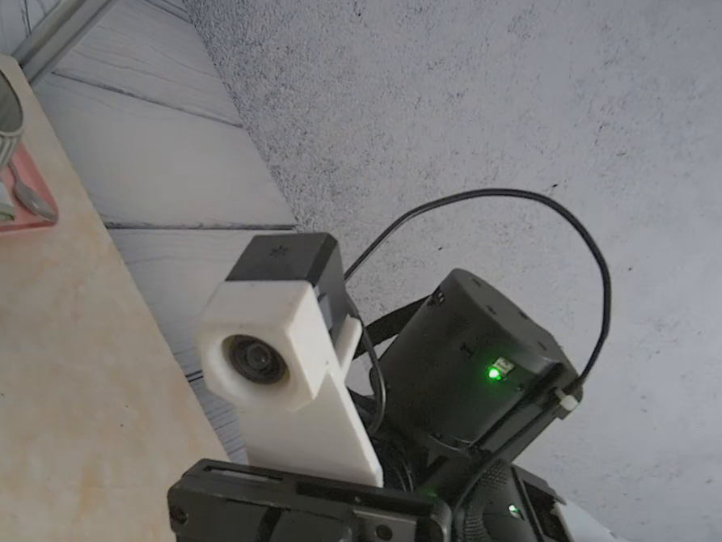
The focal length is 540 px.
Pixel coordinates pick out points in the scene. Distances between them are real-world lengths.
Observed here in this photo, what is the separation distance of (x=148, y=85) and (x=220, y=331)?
2.022ft

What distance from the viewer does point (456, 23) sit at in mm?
634

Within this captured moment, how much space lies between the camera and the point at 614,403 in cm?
65.3

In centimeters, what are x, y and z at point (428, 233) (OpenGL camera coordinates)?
(6.9, 3.3, -65.9)

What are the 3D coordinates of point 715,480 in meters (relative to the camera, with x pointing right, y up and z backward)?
(0.364, -0.214, -0.649)

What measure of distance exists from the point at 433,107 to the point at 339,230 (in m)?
0.15

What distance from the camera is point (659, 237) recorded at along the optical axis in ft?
2.08

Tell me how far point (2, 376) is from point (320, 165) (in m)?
0.41

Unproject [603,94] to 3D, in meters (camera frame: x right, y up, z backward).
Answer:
(0.218, 0.149, -0.627)

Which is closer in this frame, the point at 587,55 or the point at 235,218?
the point at 587,55

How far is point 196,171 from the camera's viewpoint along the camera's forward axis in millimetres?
673

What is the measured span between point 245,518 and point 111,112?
2.067 feet

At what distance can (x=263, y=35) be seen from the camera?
2.144ft

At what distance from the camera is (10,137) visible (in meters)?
0.42

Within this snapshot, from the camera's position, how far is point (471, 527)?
9.60 inches

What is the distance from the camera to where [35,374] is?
0.43 metres

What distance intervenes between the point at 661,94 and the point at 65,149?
0.65 m

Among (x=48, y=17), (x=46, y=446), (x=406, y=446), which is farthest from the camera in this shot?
(x=48, y=17)

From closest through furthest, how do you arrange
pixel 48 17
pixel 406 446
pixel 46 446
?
pixel 406 446
pixel 46 446
pixel 48 17

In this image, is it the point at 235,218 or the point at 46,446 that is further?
the point at 235,218

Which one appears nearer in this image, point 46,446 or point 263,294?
point 263,294

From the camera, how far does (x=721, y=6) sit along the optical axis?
0.61m

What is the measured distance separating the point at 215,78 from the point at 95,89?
0.16m
